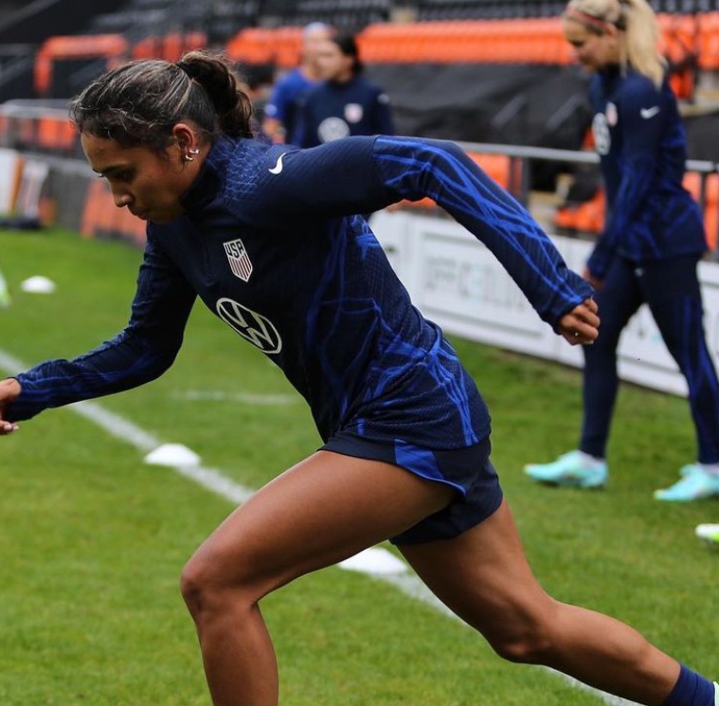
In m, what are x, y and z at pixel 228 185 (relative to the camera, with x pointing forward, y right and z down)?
(3.28, -0.26, -0.33)

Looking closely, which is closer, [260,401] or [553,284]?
[553,284]

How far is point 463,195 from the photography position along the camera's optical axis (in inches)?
124

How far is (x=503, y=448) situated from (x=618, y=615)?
297 cm

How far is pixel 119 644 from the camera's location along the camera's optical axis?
5.28m

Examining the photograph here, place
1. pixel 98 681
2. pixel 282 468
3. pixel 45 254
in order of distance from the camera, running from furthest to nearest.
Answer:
pixel 45 254 > pixel 282 468 > pixel 98 681

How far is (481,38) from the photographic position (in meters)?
19.5

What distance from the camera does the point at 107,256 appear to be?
17.9m

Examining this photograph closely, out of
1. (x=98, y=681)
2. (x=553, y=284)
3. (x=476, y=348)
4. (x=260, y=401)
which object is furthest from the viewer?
(x=476, y=348)

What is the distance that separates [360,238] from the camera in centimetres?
343

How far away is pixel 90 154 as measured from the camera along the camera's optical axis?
333 centimetres

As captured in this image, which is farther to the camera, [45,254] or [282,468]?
[45,254]

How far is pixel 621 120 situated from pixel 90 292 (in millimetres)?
8321

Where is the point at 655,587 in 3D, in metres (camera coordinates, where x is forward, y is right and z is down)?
(6.08, 1.09, 0.86)

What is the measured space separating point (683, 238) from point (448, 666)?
9.46 feet

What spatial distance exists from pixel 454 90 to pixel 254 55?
351 inches

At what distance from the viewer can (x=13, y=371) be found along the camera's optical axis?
10.5m

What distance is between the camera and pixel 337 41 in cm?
1045

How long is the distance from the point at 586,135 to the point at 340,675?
10.5 meters

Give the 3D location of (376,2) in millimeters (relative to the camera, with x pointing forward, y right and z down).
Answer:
(24539, 249, -5156)

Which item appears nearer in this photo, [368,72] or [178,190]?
[178,190]

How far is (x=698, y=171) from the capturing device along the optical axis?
10009mm

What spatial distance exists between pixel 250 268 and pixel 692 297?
441cm
